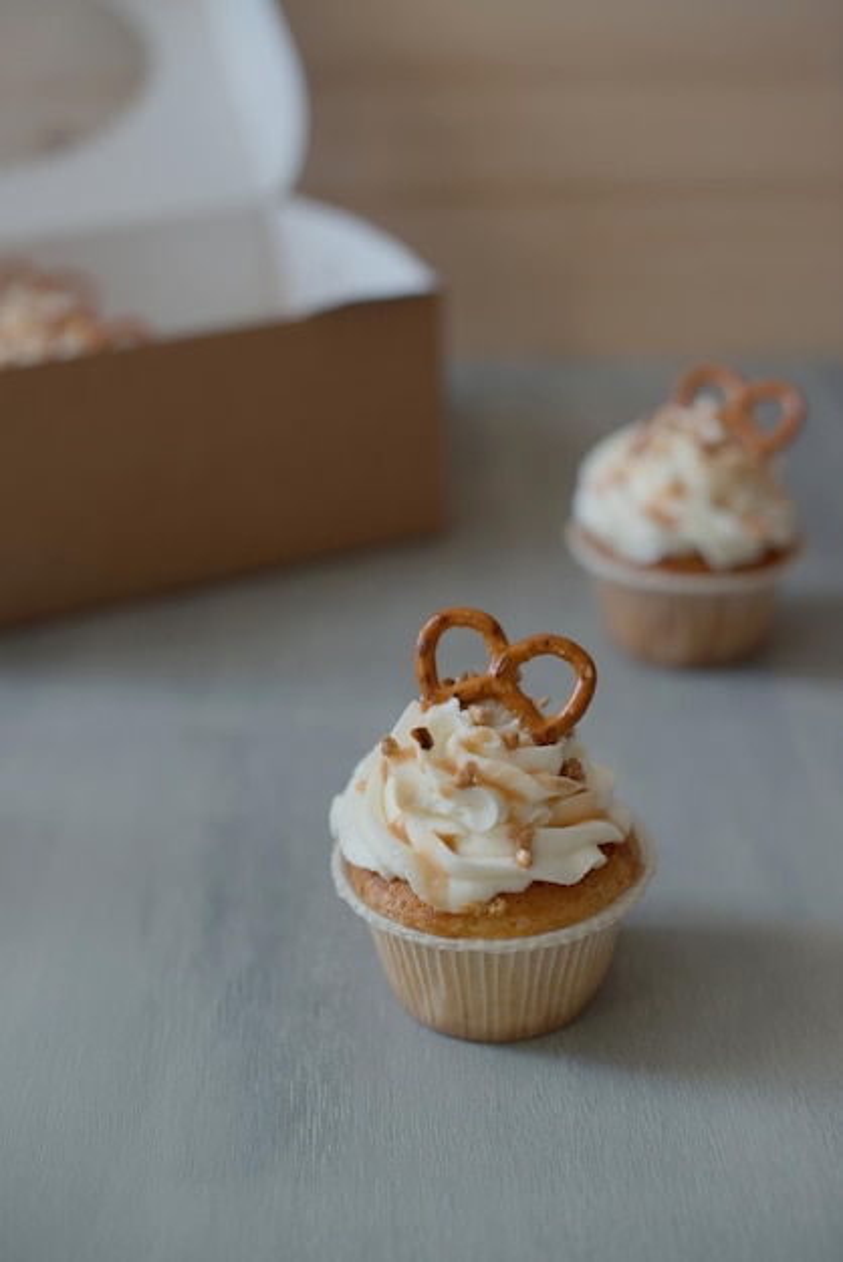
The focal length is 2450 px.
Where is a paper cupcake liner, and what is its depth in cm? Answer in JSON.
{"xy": [497, 966], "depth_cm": 52.6}
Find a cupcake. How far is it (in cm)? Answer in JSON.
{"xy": [489, 847], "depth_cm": 52.2}
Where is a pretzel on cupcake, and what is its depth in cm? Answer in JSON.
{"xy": [505, 672], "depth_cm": 53.0}
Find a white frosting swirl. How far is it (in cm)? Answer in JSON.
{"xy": [474, 809], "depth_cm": 52.3}
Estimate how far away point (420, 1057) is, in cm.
53.9
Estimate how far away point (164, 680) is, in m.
0.706
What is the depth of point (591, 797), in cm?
53.6
